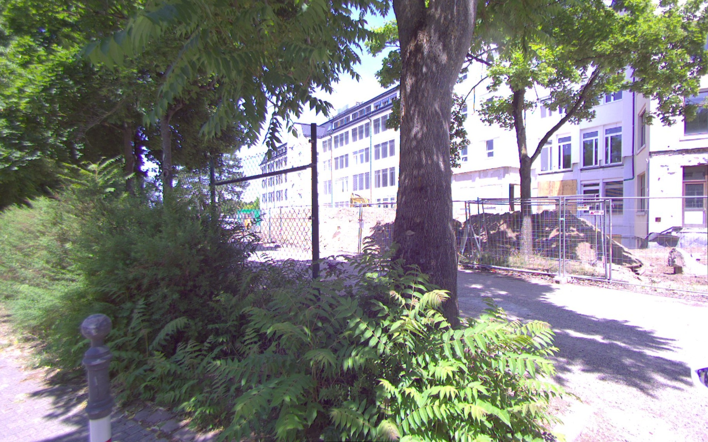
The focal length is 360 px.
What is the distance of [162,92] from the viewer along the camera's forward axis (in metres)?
1.93

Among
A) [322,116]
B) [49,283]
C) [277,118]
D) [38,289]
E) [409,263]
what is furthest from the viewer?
[38,289]

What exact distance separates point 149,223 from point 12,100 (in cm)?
641

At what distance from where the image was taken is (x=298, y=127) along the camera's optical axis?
248 centimetres

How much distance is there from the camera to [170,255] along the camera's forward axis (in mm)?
3336

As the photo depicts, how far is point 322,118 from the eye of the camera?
80.9 inches

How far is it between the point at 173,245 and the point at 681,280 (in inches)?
444

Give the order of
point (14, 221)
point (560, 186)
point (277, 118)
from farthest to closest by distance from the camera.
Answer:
point (560, 186) → point (14, 221) → point (277, 118)

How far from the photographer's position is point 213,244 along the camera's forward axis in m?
3.84

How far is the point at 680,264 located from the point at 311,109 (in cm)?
1348

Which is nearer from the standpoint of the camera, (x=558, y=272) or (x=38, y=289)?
(x=38, y=289)

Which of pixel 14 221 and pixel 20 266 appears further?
pixel 14 221

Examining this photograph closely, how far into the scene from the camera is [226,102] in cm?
203

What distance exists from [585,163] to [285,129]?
34.4 m

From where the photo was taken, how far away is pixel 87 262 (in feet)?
11.6

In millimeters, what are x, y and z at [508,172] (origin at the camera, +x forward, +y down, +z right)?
(33534, -4571, 14015)

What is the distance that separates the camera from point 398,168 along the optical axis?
292 cm

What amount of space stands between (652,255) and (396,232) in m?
15.9

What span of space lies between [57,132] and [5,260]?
786cm

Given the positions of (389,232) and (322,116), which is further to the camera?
(389,232)

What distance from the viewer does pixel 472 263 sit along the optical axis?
10.9 m

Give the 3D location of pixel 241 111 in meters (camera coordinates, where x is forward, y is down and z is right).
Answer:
(1.98, -0.59, -0.63)

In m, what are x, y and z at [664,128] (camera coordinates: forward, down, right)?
(21.79, -5.50, 18.49)
